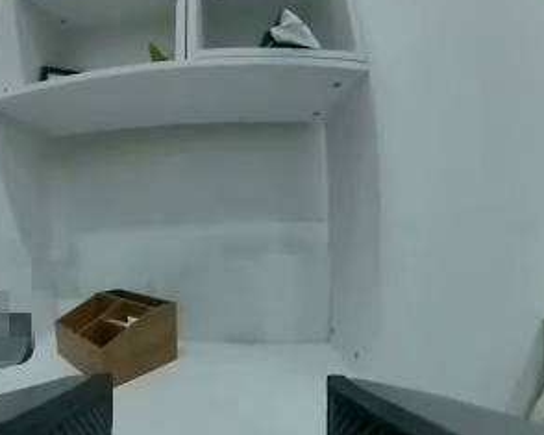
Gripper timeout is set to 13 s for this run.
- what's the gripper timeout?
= 13 s
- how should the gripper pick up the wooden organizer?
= Grip one wall gently, keep it level
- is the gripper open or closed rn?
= Open
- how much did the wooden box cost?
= Can't tell from a photo
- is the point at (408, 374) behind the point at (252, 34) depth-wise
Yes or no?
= No
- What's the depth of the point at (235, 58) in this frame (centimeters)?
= 40.3
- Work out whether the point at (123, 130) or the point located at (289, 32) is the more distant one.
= point at (123, 130)
